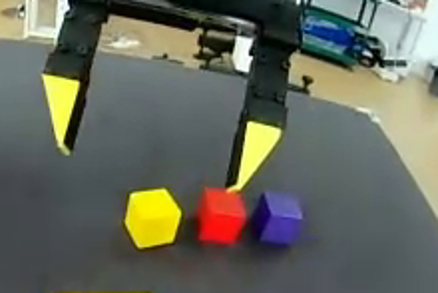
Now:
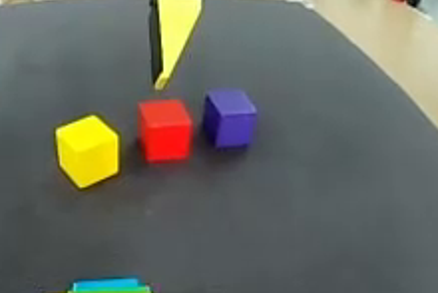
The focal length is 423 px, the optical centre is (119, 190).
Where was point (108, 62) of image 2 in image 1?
[184, 137]
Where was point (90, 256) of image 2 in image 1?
out of view
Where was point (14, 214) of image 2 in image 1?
[76, 256]
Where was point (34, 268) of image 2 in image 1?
out of view
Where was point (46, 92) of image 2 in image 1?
[124, 151]
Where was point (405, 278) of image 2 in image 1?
out of view
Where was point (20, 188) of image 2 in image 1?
[86, 234]
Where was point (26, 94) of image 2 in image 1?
[106, 148]
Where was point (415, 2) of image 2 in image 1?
out of view
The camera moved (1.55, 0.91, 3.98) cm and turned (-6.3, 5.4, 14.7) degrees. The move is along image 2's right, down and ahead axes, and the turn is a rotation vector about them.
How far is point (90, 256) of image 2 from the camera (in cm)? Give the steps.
Match in image 1: out of view, so can't triangulate
Estimated depth ≈ 23.2 cm
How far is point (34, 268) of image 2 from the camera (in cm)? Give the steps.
Match in image 1: out of view, so can't triangulate
Estimated depth ≈ 22.6 cm
